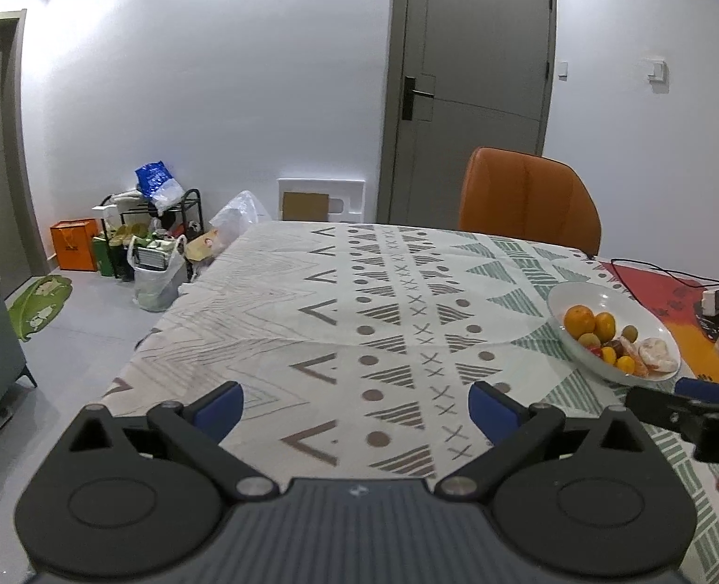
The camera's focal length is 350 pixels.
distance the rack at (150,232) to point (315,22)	4.7 feet
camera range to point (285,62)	4.8 feet
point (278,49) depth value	4.7 feet
